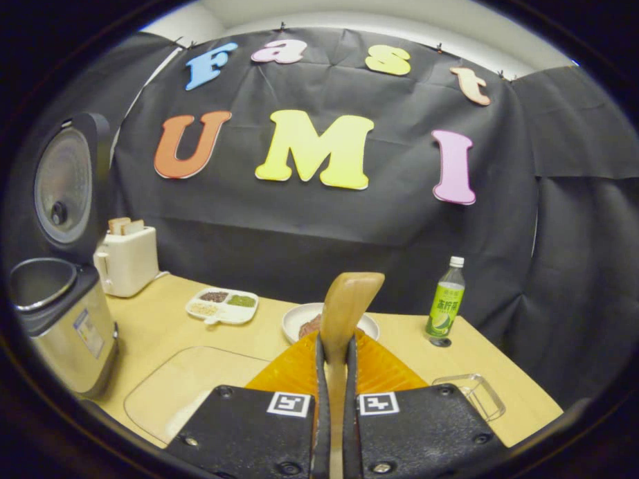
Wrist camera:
Let me know the depth of the wooden spoon at x=349, y=302. Answer: 11.7 cm.
Give the depth of point x=340, y=348 relative to the camera. Answer: 11.6 cm.
How far is the white plate at x=303, y=316 to the green bottle at x=445, y=302? Answer: 31.5 cm.
Checking: how far is the white plate at x=303, y=316 from my camera right now? Answer: 47.0 cm.
Does the camera see point x=169, y=130 at a greater distance than the green bottle at x=445, y=302? Yes or no? Answer: Yes.
What's the depth of point x=378, y=109 in this frame? Answer: 66.0 cm.
Give me the depth of point x=424, y=392. Answer: 5.7 cm.
For this image, determine the depth of point x=215, y=151. Answer: 65.6 cm.
